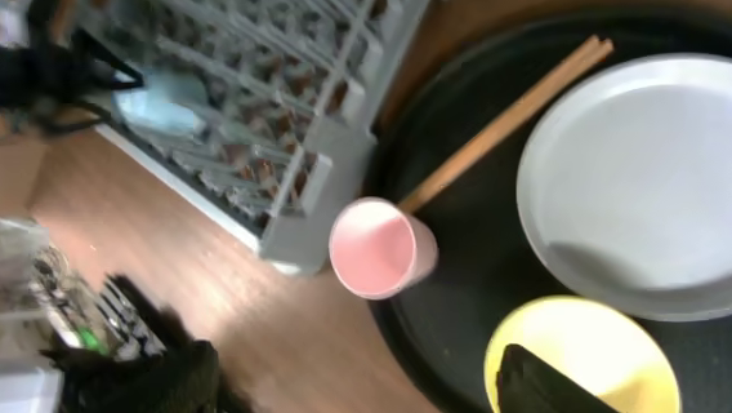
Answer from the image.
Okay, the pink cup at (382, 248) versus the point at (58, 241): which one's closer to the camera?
the pink cup at (382, 248)
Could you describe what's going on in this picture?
A pink cup, a pair of wooden chopsticks, a white plate and a yellow dish sit on or beside a round black tray on a wooden surface, with a grey rack nearby.
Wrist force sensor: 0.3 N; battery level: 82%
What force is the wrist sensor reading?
0.3 N
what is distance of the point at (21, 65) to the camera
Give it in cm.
about 35.8 cm
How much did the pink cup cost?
Can't tell from the photo
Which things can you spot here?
Pink cup, chopsticks, white plate, yellow bowl, black tray, grey rack
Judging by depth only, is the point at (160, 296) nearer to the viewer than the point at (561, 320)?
no
